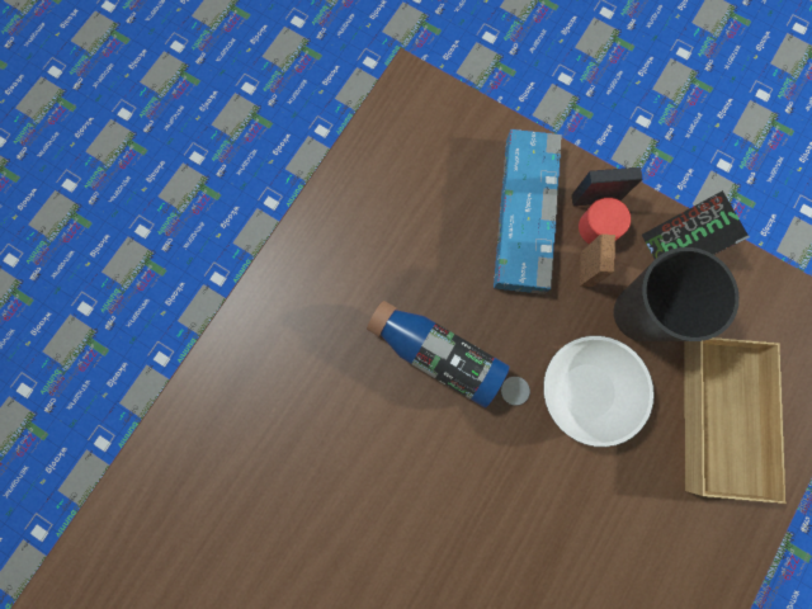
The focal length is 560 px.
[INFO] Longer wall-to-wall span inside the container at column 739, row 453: 129mm
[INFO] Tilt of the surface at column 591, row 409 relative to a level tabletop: 0°
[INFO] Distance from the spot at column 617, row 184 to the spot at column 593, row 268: 77mm
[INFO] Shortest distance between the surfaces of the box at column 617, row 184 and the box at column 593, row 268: 46mm
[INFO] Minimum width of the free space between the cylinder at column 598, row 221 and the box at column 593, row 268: 7mm
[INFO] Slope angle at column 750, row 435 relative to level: 0°
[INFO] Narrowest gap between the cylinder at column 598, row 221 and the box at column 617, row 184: 4mm
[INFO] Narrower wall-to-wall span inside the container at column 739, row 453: 64mm
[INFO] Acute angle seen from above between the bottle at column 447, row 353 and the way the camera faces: 59°
